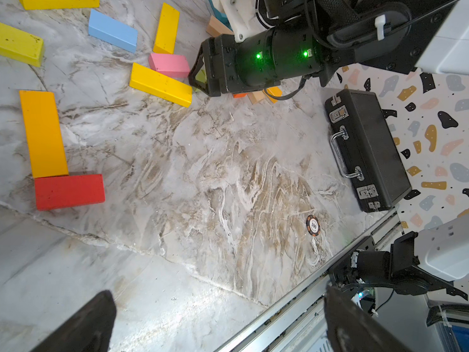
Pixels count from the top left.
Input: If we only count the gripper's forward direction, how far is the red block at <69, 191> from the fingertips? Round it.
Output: The forward offset of the red block at <69, 191> from the gripper's fingertips along the approach axis is 13 centimeters.
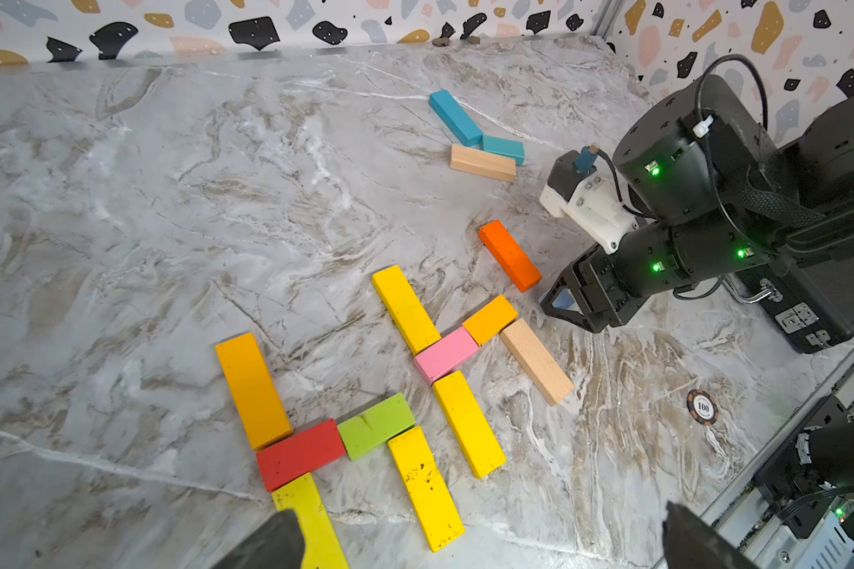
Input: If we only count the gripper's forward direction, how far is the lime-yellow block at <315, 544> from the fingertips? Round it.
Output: The forward offset of the lime-yellow block at <315, 544> from the gripper's fingertips along the approach axis is 11 centimeters.
